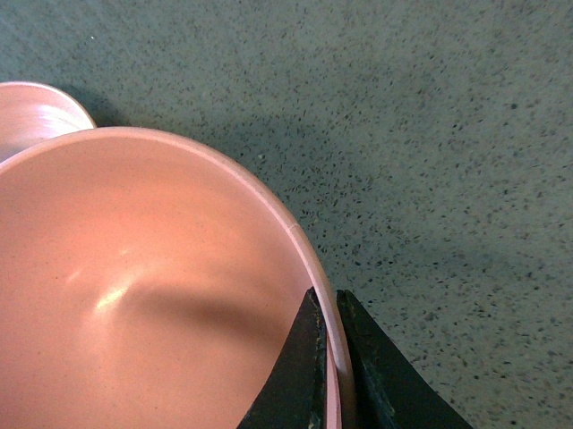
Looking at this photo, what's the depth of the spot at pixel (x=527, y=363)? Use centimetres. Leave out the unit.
15.7
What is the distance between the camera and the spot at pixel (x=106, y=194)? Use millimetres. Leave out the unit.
123
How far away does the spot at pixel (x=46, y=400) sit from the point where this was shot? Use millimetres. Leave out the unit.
130
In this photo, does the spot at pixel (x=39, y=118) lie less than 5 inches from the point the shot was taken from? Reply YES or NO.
NO
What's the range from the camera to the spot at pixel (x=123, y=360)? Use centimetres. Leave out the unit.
13.8
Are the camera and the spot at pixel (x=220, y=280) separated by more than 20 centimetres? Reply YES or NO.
NO
